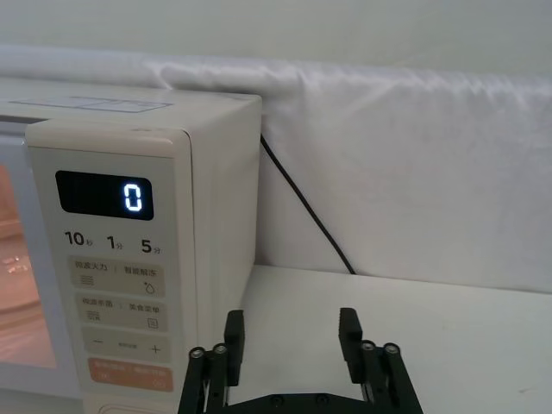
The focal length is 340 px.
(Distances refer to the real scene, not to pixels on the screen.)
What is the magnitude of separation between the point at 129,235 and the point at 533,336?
484 mm

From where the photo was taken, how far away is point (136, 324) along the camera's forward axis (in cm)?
21.2

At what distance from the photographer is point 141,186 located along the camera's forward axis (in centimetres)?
17.6

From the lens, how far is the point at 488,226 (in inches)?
18.48

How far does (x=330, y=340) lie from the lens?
397 mm

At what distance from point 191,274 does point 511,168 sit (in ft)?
1.411

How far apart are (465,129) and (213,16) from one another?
0.397 meters

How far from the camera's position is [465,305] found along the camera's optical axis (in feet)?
1.545

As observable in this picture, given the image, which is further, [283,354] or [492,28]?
[492,28]

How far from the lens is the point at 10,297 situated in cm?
34.3

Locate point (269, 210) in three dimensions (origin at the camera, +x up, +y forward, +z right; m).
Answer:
(0.002, 0.502, -0.014)

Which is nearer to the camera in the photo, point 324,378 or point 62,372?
point 62,372

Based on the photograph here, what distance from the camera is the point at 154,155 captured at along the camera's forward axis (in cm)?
16.9

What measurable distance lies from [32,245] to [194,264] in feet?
0.310

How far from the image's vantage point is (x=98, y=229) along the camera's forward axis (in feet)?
0.618

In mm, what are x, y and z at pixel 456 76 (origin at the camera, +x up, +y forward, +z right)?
(165, 407, 215)

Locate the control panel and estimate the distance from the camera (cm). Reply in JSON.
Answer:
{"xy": [116, 285], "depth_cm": 20.2}

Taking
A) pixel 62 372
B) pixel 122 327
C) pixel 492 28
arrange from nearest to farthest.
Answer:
pixel 122 327, pixel 62 372, pixel 492 28
